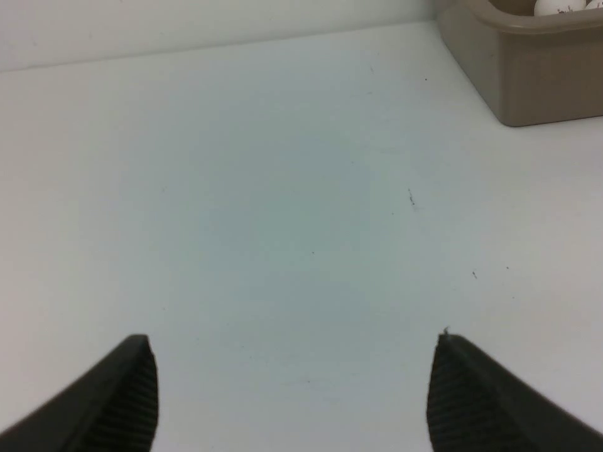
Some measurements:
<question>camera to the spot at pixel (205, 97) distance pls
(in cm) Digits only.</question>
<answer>48.9</answer>
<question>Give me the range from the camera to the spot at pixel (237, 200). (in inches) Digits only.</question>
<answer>15.0</answer>
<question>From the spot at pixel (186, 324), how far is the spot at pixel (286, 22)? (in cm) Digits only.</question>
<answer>35.7</answer>
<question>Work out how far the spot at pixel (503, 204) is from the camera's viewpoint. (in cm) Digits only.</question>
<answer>35.8</answer>
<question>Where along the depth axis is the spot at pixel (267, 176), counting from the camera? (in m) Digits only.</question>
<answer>0.399</answer>
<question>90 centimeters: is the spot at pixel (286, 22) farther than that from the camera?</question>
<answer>no</answer>
